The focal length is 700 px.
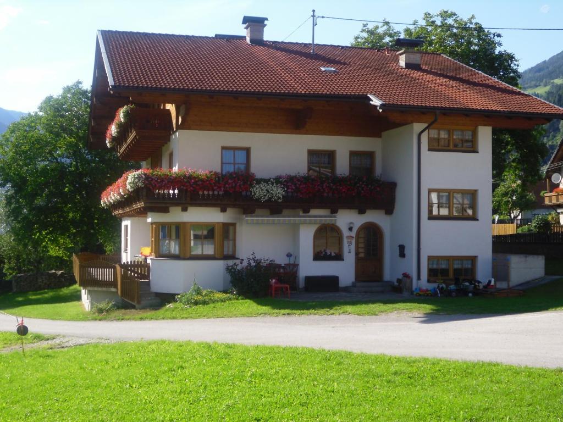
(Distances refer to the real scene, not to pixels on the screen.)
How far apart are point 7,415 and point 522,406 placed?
669 centimetres

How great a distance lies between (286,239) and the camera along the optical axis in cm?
2536

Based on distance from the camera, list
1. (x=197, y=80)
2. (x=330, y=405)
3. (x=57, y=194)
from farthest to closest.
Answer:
(x=57, y=194)
(x=197, y=80)
(x=330, y=405)

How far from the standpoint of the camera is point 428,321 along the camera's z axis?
17312 mm

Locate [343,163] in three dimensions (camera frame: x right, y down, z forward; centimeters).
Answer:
(231, -176, 2594)

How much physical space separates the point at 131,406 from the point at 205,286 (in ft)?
48.4

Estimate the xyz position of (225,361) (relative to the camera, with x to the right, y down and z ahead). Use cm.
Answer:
(-92, 246, 1141)

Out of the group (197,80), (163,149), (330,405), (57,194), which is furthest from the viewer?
(57,194)

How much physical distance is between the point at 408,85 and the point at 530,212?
167ft

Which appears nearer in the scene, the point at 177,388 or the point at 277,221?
the point at 177,388

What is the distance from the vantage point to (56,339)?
1592cm

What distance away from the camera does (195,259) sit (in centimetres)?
2400

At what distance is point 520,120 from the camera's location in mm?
25109

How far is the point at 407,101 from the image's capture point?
23.5m

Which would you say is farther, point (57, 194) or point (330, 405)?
point (57, 194)

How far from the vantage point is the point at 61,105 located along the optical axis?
137 feet

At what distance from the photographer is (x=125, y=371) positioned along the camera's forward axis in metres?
11.0

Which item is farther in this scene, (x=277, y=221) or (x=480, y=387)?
(x=277, y=221)

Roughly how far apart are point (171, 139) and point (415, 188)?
8990 millimetres

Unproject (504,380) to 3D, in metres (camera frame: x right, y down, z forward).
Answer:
(3.16, 2.40, 9.90)

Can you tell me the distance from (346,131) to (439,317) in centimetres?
986

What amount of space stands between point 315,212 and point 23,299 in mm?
24256

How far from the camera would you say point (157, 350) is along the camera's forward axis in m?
12.7
